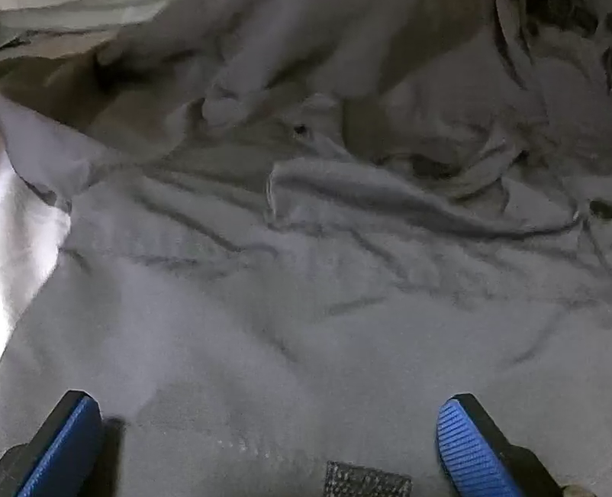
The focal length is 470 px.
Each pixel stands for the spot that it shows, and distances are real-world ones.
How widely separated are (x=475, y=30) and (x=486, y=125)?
3.24 inches

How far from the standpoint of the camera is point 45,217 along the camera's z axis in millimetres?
216

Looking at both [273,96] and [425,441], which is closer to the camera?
[425,441]

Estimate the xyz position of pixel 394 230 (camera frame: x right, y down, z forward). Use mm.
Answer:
(33, -7, 175)

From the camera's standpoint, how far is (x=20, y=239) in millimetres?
200

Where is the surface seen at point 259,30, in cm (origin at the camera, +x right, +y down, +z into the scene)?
(-2.7, -13.7, 27.1)

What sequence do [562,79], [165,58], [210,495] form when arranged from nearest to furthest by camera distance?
[210,495]
[562,79]
[165,58]

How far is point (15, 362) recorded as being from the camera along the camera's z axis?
125 mm

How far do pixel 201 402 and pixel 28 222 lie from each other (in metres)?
0.157

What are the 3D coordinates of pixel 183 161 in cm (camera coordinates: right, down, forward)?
(-6.0, -4.3, 22.4)

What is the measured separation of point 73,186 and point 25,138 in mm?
62

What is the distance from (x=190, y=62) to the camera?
0.299m

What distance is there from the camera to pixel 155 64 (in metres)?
0.304

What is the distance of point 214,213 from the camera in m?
0.185

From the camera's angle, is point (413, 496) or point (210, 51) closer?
point (413, 496)

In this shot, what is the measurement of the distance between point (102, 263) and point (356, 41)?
20.3cm

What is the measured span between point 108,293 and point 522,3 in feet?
1.127

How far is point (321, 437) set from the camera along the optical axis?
0.371ft

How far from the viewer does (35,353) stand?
0.128 m

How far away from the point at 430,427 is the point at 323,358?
3.6cm

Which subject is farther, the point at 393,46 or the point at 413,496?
the point at 393,46

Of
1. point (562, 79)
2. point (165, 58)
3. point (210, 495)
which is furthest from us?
point (165, 58)

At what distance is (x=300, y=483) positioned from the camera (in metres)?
0.104
